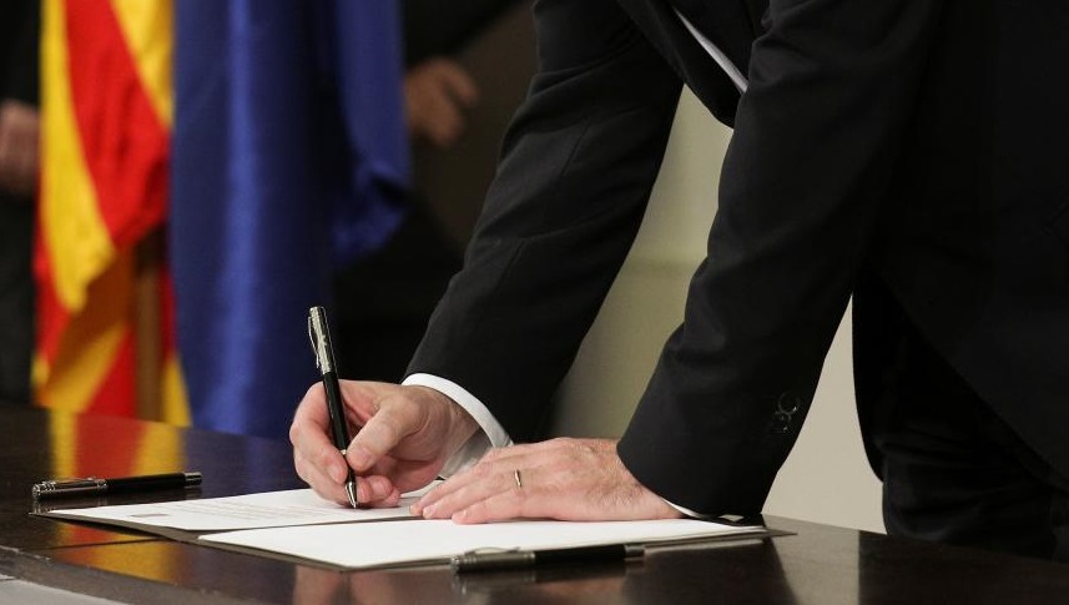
Range to the pen clip @ <319, 339>, in meters?
Answer:
1.69
How far do you reckon the black pen @ <331, 389> is from the white shirt cuff @ <477, 412>, in meters?
Answer:
0.14
How much distance separates the camera from the black pen @ <331, 389>, in meters?
Answer:
1.65
how far between the surface at <881, 67> and the pen clip @ <319, 339>
[meters]
Answer:
0.40
What's the depth of the white shirt cuff @ <477, 412> in this frame, in meters?
Answer:
1.76
